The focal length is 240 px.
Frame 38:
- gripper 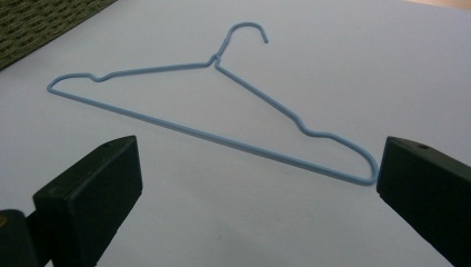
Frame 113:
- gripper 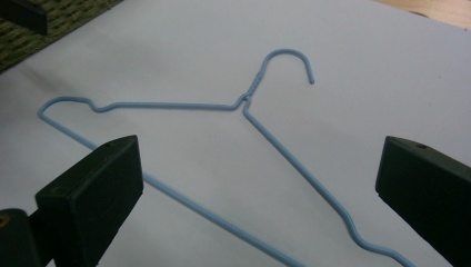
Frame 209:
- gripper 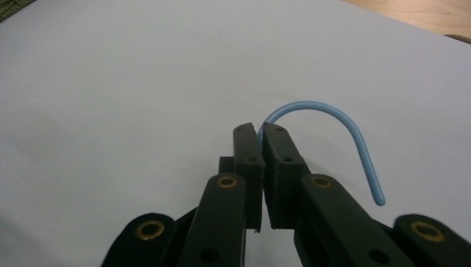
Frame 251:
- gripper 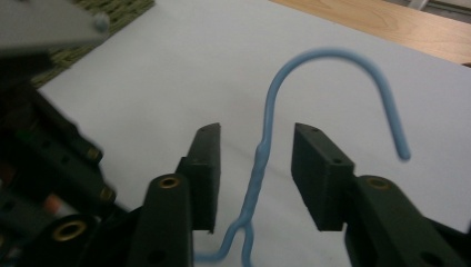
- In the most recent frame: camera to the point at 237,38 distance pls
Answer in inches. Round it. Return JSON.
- {"value_in": 10}
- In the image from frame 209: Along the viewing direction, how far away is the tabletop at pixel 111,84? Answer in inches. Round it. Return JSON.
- {"value_in": 7}
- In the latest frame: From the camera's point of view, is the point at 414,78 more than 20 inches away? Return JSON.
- {"value": false}
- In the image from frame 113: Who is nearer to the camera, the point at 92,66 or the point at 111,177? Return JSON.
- {"value": "point at 111,177"}
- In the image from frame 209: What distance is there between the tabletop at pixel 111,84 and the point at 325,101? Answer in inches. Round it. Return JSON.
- {"value_in": 6}
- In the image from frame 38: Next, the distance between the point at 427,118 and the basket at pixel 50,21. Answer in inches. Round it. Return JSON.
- {"value_in": 20}
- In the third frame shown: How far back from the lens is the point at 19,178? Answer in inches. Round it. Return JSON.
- {"value_in": 6}
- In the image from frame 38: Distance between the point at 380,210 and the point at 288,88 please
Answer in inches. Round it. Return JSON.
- {"value_in": 6}
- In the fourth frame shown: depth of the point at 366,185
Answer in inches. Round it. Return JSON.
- {"value_in": 3}
